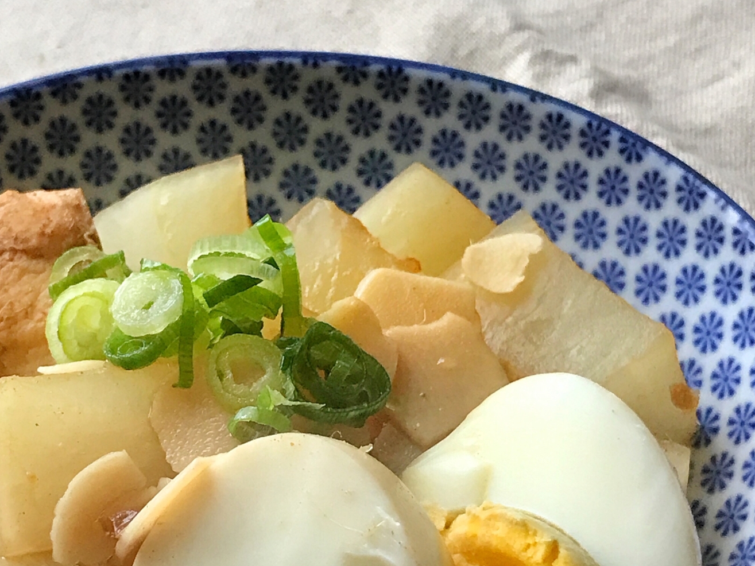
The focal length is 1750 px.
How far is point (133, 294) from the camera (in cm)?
21.6
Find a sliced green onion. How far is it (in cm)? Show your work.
Position in the image: (288, 272)
Edge pixels: (268, 214), (299, 336)
Apparent size = √((299 - 268)² + (336 - 214)²) = 126 px
Physical size ≈ 1.6 cm
Depth = focal length × physical size / apparent size = 1750 × 1.6 / 126 = 22.2 cm
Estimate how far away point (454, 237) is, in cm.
24.9
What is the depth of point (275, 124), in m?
0.27
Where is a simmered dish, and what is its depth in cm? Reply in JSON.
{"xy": [248, 549], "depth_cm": 19.2}
